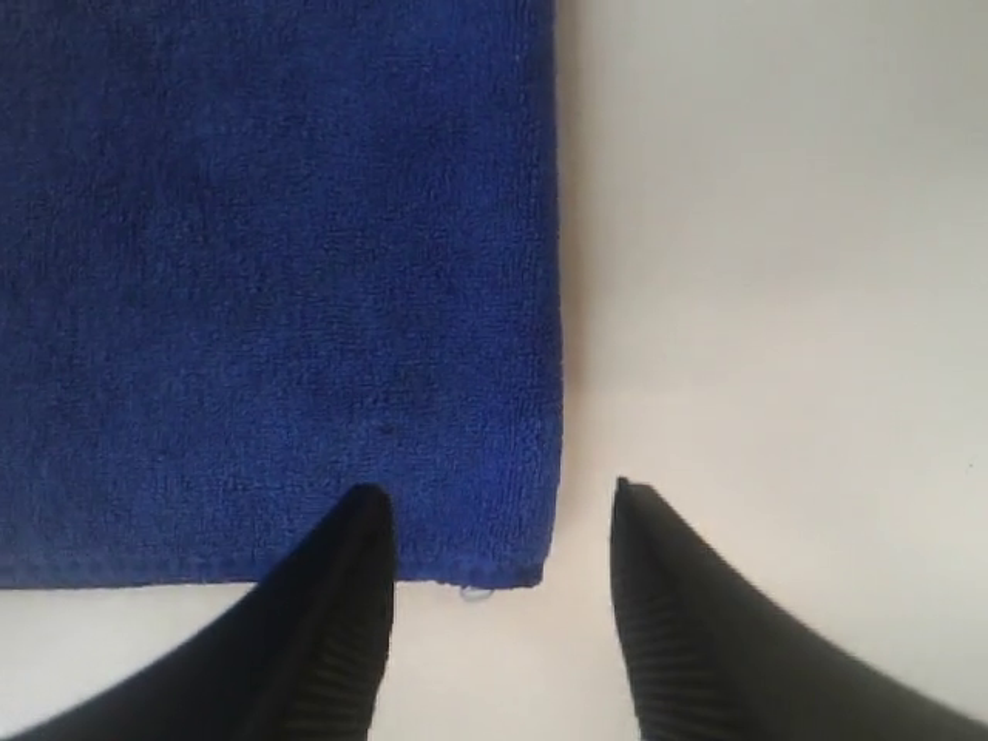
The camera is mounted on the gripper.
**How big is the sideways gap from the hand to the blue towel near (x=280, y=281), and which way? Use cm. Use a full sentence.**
The TCP must translate sideways to align with the blue towel, by 4.9 centimeters to the left.

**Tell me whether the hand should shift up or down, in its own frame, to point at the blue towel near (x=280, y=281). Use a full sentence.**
In the gripper's frame, pointing straight at the blue towel near (x=280, y=281) requires the gripper to move up.

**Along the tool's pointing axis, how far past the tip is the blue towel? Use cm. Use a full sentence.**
The forward offset of the blue towel from the gripper's fingertips along the gripper's pointing direction is 6.4 centimeters.

